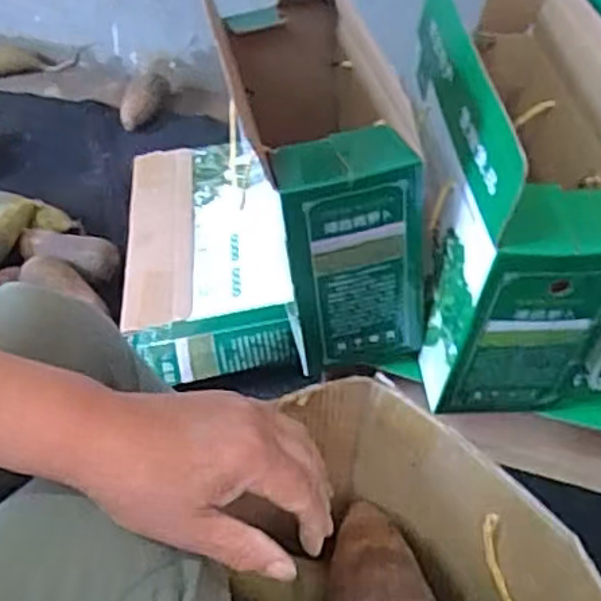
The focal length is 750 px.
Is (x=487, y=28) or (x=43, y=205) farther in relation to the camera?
(x=43, y=205)

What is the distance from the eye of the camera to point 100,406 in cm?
36.0

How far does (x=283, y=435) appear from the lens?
0.390 meters

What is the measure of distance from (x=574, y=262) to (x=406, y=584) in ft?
0.997

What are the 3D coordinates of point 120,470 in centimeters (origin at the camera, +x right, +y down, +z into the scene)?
(-8.1, 7.5, 34.6)

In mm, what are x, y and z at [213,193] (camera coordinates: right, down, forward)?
(-124, -154, 1058)

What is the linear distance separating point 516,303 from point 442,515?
0.213 m

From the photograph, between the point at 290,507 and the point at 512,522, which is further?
the point at 512,522

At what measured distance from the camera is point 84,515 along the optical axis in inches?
14.89

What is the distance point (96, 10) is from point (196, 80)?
21.5cm

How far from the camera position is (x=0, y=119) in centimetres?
130.8

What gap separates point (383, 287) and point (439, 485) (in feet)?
0.858

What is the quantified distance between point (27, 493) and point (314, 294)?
40.9cm

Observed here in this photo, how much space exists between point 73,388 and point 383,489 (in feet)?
1.019

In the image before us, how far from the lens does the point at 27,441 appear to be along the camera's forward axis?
1.125ft

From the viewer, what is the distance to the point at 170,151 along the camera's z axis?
1122 millimetres

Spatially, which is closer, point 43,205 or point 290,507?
point 290,507

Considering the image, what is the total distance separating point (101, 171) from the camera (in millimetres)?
1223

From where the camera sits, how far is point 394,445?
1.840ft

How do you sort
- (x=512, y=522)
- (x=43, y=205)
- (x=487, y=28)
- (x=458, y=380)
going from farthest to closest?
1. (x=43, y=205)
2. (x=487, y=28)
3. (x=458, y=380)
4. (x=512, y=522)

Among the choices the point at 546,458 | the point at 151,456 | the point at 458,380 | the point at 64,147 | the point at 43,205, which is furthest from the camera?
the point at 64,147

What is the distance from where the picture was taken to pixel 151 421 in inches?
14.24

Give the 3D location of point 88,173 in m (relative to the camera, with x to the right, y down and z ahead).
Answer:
(-0.352, -0.212, 1.220)
